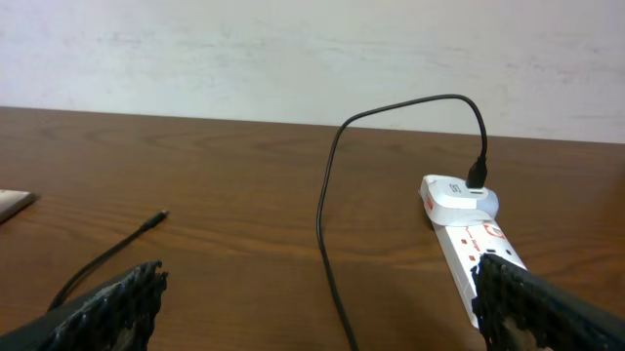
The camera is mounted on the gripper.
How far to go forward till I'm level with the phone in centimeters? A rough figure will do. Leave out the unit. 25
How far to go forward till I'm level with the black plug near (476, 178) in centimeters? A rough figure will do. Leave out the unit. 24
Horizontal alignment with the phone requires moving which way, left or right? left
how far left or right do the fingers have to go to be in line with the black plug near (476, 178)
In centimeters, please. A rough figure will do. Leave out the unit. Positive means right. 18
